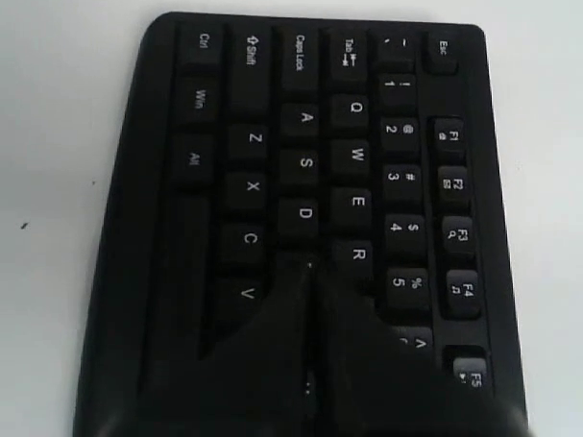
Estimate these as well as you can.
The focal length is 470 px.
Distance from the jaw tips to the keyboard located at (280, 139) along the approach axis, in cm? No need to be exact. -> Something like 7 centimetres.
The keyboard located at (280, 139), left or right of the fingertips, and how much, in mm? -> Estimate: 10 millimetres to the left.
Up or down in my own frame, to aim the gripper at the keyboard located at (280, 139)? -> It's up.
